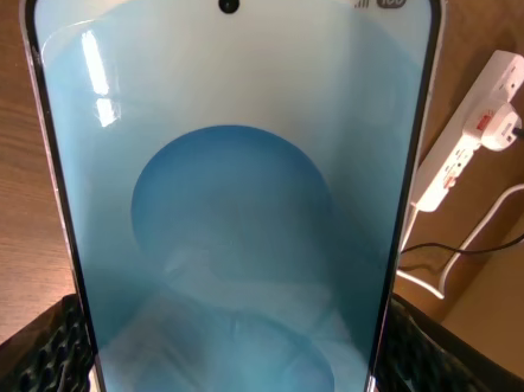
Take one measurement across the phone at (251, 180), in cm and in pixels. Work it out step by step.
Physical size: about 7.1 cm
Edges: (53, 180), (410, 180)
Size in the image = 410 - 53 = 357 px
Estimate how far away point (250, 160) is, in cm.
7.5
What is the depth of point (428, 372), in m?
0.07
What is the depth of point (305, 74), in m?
0.07
